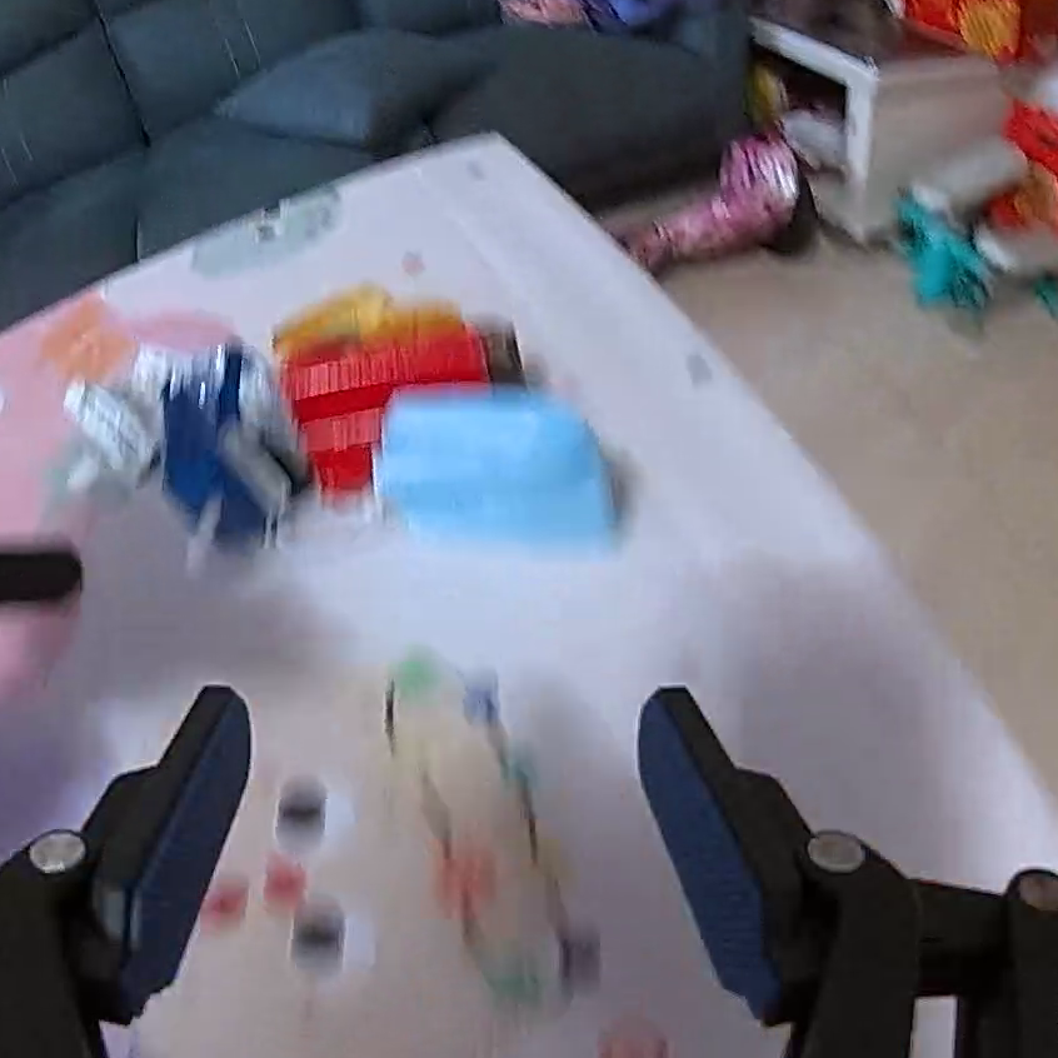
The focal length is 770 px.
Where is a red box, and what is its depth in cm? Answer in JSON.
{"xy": [1006, 19], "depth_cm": 96.2}
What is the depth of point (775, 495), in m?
0.278
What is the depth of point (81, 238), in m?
1.285
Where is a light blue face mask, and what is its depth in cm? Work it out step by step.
Location: (478, 465)
Edge pixels: (378, 455), (607, 473)
Size in pixels = sqrt((607 - 378)^2 + (473 - 455)^2) = 230 px
Real size: about 7.8 cm
Distance = focal length * real size / size in pixels = 770 * 7.8 / 230 = 26.1 cm
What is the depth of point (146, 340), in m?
0.445
